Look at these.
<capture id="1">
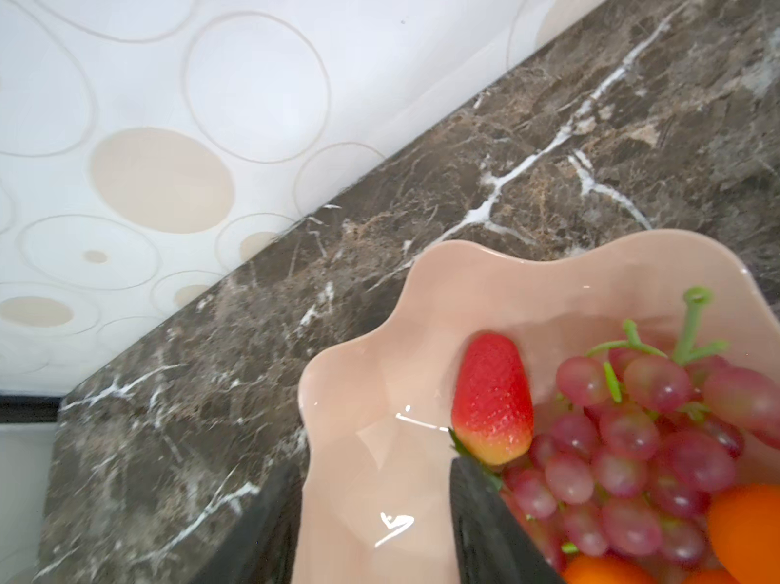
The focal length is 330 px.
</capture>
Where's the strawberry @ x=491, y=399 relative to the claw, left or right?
Right, no doubt.
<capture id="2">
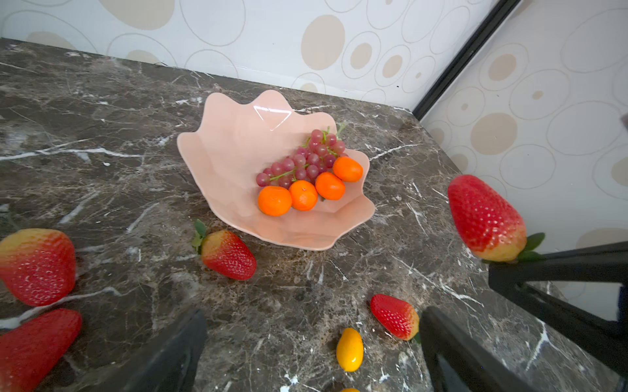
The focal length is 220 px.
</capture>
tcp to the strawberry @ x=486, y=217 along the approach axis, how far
Approx. 61 mm.
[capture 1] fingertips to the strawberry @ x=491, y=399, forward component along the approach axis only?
That'd be 60 mm.
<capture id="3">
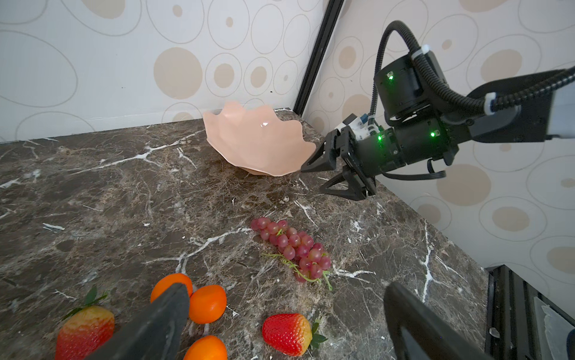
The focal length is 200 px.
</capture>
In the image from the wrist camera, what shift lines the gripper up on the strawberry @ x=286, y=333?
About 3 mm right and 170 mm down.
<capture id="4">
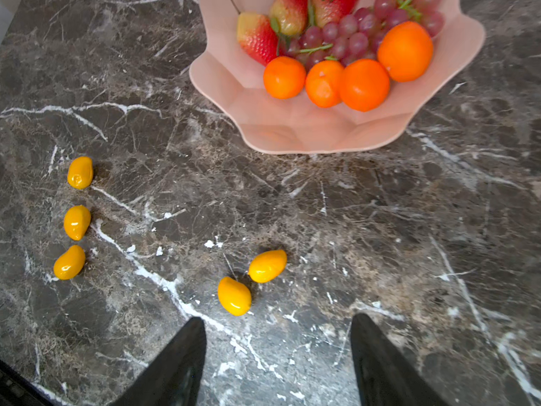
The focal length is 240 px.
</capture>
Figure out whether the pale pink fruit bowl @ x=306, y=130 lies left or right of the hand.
Right, judging by the image.
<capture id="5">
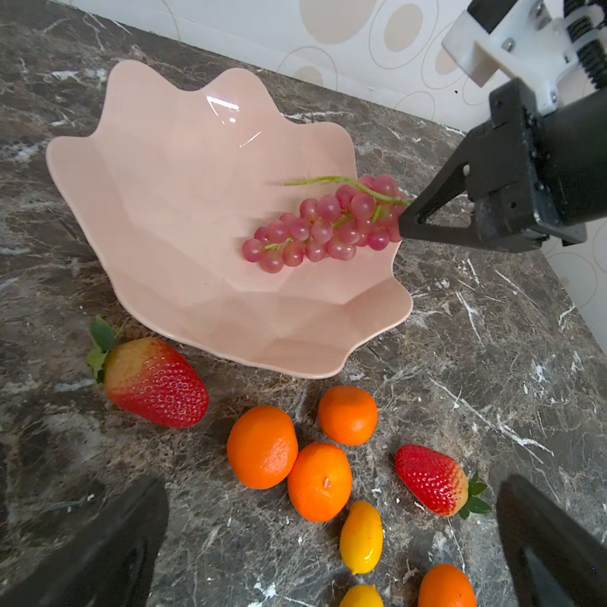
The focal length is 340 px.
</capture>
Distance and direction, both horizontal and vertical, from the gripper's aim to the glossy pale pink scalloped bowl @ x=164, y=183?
Move the gripper 123 mm left and 48 mm up.
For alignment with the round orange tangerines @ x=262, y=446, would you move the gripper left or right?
Left, judging by the image.
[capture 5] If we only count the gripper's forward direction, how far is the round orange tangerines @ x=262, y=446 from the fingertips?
About 82 mm along the axis.
